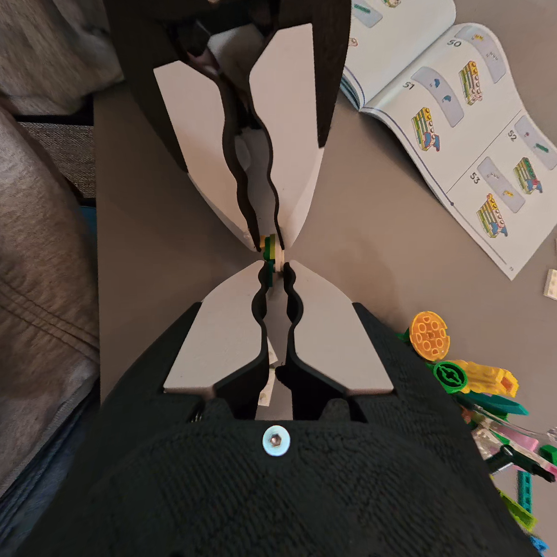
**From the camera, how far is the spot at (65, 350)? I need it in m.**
Around 0.202 metres.

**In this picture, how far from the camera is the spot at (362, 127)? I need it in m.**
Maybe 0.191 metres.

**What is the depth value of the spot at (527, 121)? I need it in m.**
I'd estimate 0.212 metres.

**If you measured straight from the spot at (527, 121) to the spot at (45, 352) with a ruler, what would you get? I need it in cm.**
Best guess: 46.6 centimetres.

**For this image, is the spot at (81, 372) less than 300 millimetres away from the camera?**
yes

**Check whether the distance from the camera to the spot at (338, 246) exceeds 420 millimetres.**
no

